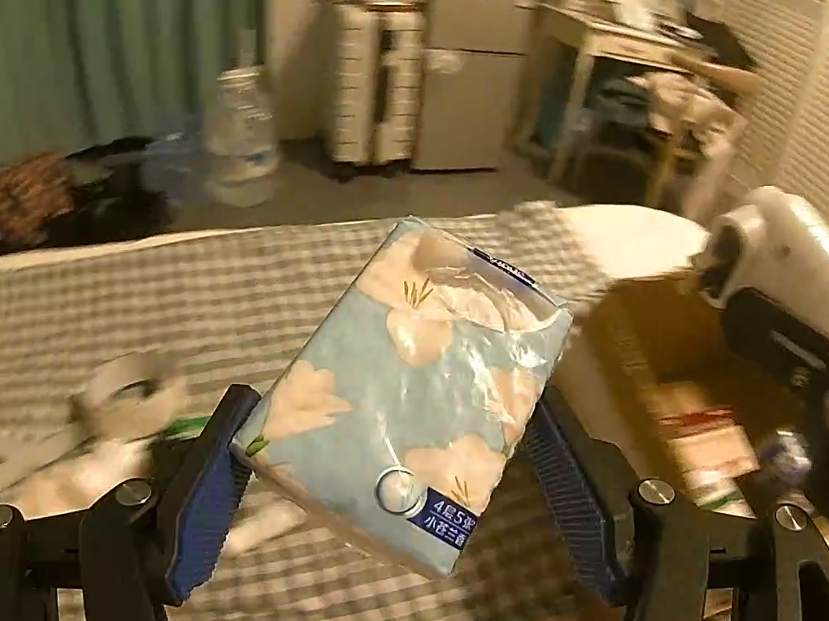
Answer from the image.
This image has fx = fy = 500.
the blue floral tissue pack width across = 2.0 inches.
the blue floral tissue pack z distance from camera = 3.9 inches.
